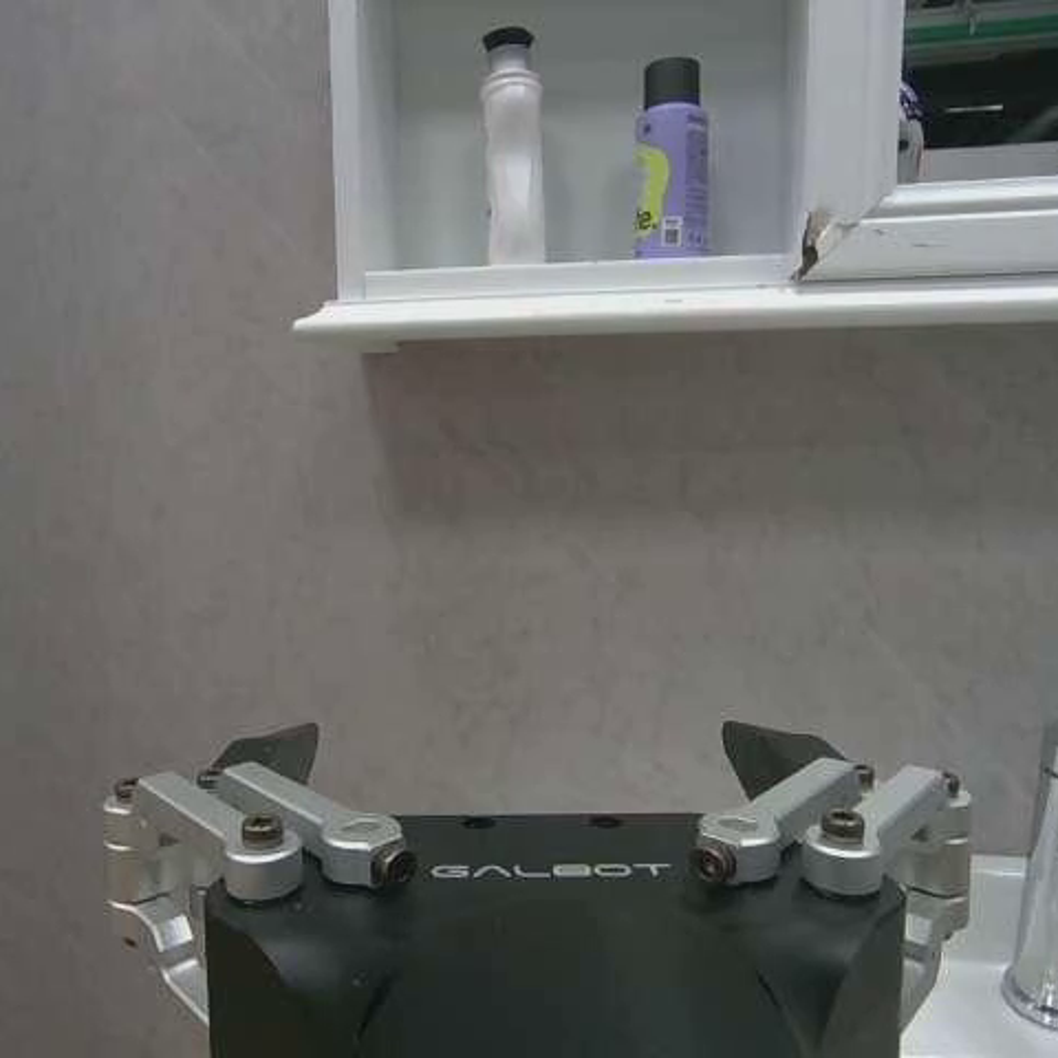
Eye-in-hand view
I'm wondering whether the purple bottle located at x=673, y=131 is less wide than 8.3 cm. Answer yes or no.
Yes.
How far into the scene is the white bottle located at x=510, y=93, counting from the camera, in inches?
20.6 in, roughly.
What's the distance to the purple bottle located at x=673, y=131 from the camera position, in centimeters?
Depth: 50.2 cm.
